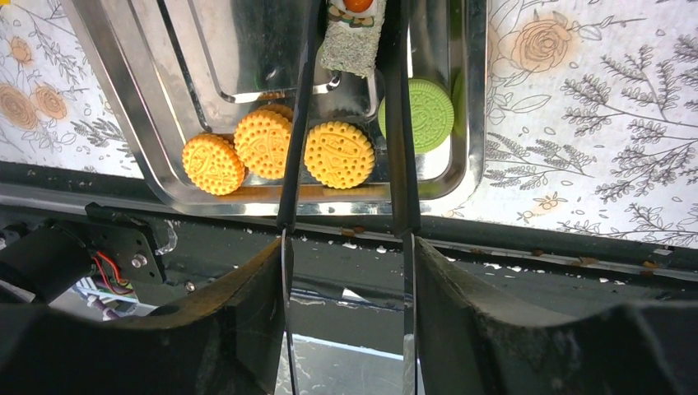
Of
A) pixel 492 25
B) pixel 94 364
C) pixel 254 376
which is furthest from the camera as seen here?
pixel 492 25

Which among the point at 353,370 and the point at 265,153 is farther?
the point at 353,370

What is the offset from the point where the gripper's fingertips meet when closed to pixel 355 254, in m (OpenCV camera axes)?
(0.003, 0.024, 0.137)

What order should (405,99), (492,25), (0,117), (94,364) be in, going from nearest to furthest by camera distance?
1. (94,364)
2. (405,99)
3. (492,25)
4. (0,117)

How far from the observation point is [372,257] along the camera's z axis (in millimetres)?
285

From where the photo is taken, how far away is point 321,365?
369 millimetres

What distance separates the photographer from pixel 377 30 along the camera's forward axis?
0.480 ft

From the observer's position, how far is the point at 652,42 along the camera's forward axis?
17.5 cm

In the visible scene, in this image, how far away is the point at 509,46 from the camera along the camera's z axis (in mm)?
190

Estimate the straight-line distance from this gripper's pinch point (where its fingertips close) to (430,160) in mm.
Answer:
108

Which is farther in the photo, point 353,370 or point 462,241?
point 353,370

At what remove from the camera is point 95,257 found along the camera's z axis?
1.165ft

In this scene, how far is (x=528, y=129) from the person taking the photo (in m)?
0.21

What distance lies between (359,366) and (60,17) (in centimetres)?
37.7

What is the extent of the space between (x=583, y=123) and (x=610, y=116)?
1.3 centimetres

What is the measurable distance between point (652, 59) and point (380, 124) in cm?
14.3

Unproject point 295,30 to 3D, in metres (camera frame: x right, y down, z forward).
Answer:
(-0.034, -0.102, 0.211)

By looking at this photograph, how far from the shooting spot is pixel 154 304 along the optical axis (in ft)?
1.28

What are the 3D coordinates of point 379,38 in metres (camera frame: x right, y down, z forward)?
(0.011, -0.068, 0.148)

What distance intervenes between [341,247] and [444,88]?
14.5cm

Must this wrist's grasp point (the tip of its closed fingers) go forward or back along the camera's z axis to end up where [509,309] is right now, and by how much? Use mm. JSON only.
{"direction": "back", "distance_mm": 76}

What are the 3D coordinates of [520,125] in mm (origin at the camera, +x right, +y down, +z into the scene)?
(99, -45, 209)

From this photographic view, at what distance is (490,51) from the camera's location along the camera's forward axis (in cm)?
19.3

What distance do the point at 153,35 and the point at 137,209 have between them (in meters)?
0.17

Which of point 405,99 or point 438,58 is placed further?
point 438,58

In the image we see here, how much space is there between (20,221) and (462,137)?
0.44 meters

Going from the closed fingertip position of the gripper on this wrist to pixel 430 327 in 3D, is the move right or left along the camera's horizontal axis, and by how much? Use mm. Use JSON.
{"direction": "right", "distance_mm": 25}
